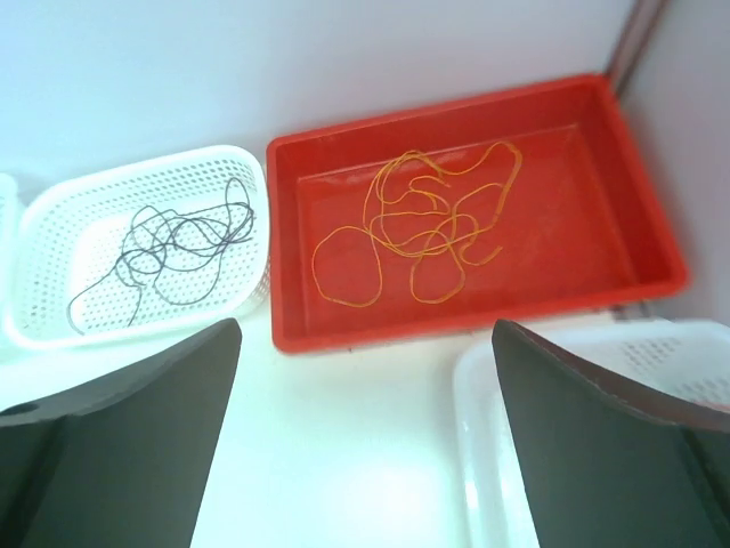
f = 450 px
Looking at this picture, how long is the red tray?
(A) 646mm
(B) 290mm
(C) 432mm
(C) 432mm

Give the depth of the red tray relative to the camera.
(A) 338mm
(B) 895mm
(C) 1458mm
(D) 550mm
(D) 550mm

